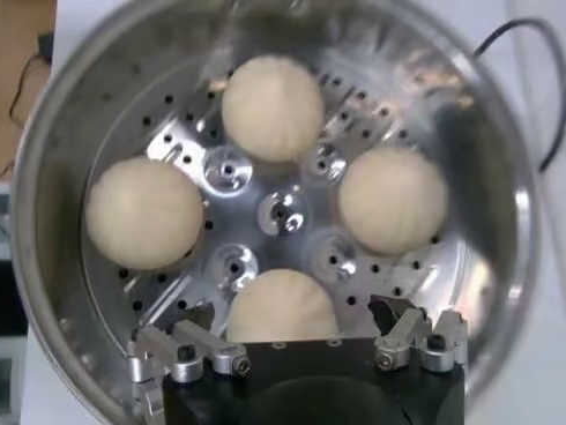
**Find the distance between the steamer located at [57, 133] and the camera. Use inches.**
Approximately 9.0 in.

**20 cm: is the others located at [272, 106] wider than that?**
No.

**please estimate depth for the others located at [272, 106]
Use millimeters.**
Approximately 255 mm.

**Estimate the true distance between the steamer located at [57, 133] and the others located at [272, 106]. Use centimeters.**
Approximately 13.5 cm.

